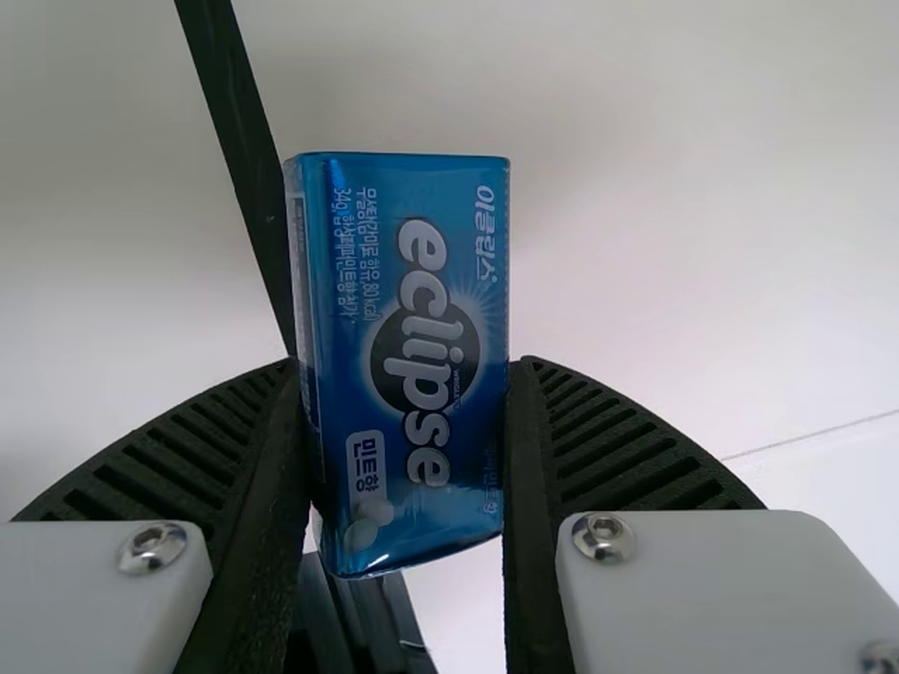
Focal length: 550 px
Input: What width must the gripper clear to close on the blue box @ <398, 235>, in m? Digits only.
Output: 0.037
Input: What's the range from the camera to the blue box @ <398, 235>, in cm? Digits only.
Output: 9.1
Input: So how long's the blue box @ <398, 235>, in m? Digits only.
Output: 0.072
